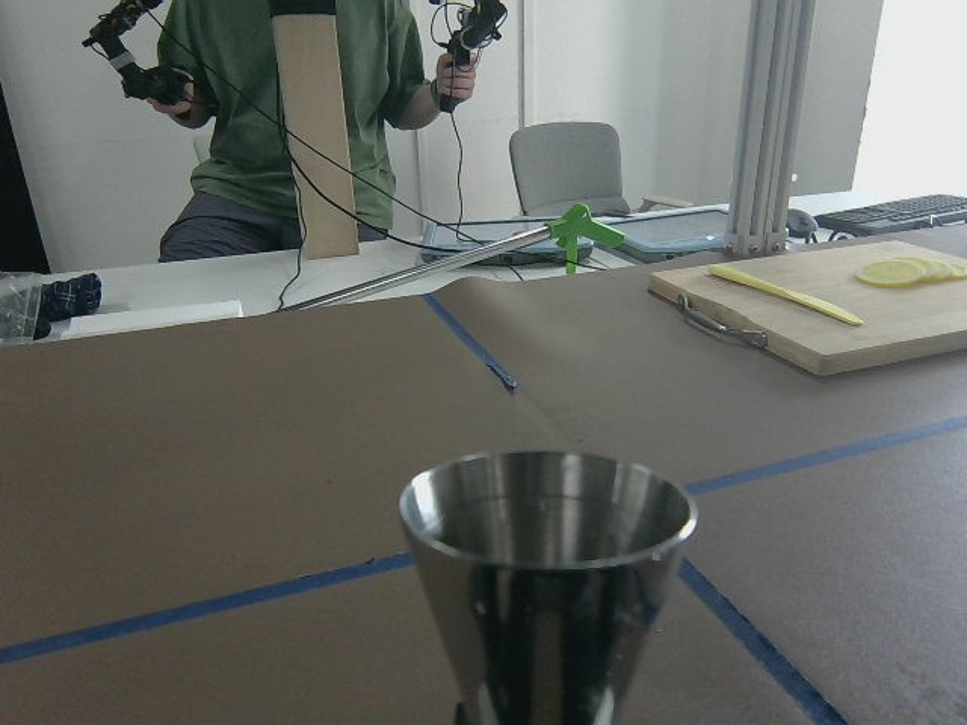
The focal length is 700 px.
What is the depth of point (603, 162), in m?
2.327
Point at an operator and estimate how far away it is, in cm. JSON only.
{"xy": [242, 114], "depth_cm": 144.5}
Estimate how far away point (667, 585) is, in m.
0.173
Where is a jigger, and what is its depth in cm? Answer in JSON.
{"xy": [547, 571], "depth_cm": 15.5}
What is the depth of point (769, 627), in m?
0.290
